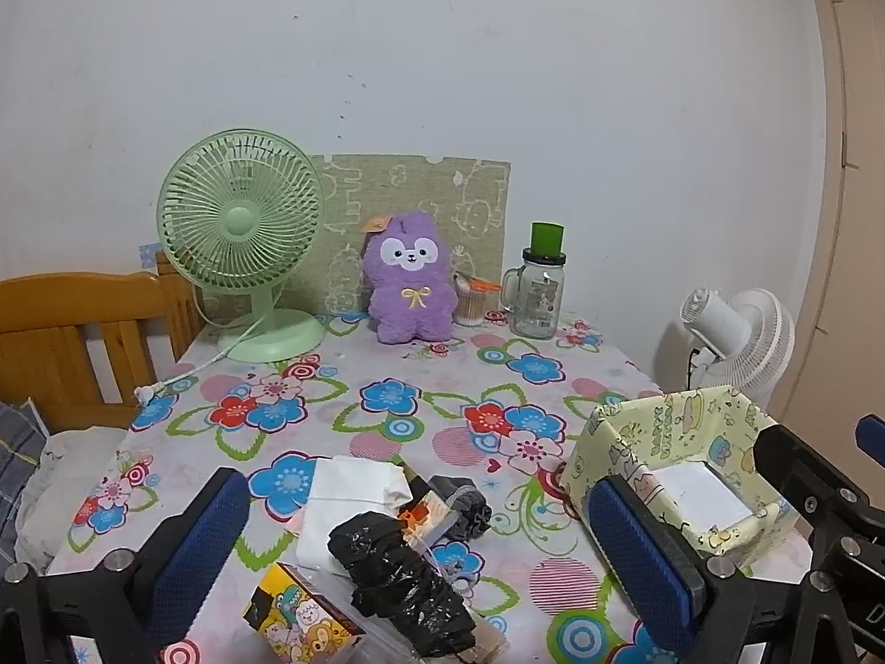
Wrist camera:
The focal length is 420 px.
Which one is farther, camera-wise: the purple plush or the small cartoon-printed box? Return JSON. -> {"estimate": "purple plush"}
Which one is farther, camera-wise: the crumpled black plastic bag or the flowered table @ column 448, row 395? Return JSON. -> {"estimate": "flowered table"}
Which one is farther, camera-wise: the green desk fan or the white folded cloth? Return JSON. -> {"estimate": "green desk fan"}
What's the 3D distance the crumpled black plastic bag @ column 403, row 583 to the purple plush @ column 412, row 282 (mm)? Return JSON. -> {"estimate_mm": 469}
